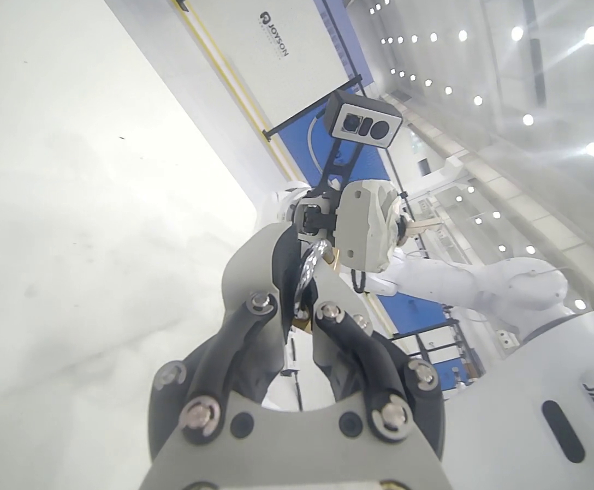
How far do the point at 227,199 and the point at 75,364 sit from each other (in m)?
0.440

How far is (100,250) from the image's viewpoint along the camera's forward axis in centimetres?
30.4

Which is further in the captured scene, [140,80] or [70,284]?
[140,80]

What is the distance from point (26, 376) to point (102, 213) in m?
0.191

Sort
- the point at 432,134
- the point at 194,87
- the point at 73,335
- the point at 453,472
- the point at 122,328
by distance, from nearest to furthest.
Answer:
1. the point at 73,335
2. the point at 122,328
3. the point at 453,472
4. the point at 194,87
5. the point at 432,134

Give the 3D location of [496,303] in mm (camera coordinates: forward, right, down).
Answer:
(501, 401, 119)

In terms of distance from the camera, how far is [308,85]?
8.804 ft

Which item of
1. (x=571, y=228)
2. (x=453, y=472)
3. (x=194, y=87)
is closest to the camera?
(x=453, y=472)

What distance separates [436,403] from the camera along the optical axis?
0.227 feet

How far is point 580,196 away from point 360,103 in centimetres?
722.2

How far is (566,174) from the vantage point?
187.18 inches

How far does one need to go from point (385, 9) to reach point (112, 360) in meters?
9.396

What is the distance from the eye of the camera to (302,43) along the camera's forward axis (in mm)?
2439

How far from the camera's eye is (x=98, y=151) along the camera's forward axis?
35.0cm

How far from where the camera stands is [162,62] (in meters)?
1.759

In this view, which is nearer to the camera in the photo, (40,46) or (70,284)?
(70,284)

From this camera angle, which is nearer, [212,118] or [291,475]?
[291,475]

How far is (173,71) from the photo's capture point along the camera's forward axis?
186.0 cm

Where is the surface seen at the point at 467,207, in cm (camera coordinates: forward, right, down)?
(643.3, 434.7, -95.3)

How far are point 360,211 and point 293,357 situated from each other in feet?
5.527

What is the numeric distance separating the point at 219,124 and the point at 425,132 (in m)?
6.859

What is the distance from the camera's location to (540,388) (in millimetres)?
320

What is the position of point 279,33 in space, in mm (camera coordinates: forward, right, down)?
(2402, -170, -1996)
